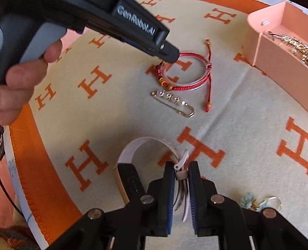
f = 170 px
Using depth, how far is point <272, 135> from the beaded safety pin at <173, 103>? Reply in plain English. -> Just about 0.106 m.
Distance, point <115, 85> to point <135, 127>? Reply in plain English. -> Around 0.071 m, point to point.
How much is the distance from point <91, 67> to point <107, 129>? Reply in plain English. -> Approximately 0.125 m.
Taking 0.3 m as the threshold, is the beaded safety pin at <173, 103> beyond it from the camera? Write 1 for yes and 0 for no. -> 0
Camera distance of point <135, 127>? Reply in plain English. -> Point <135, 127> sits about 0.178 m away.
